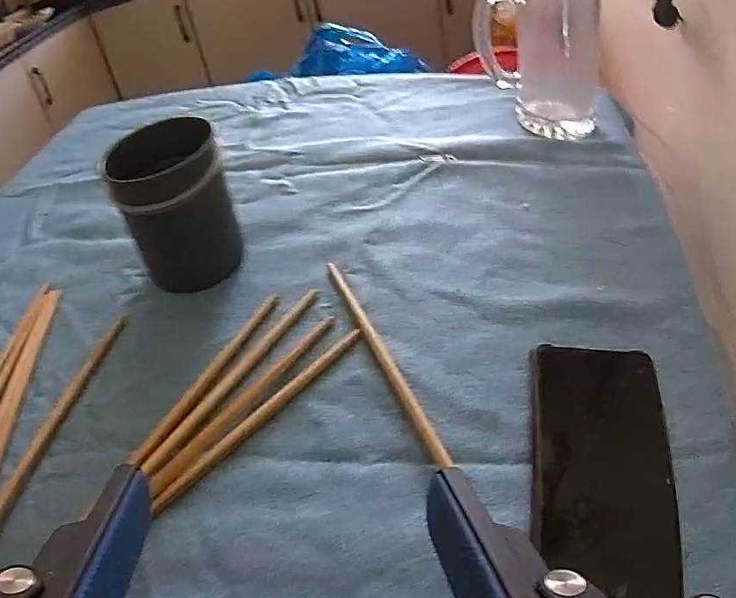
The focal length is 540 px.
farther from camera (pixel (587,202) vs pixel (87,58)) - Pixel (87,58).
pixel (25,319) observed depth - 0.35 m.
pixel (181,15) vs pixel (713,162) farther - Pixel (181,15).
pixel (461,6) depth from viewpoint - 1.30 m.
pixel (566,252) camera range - 0.36 m.
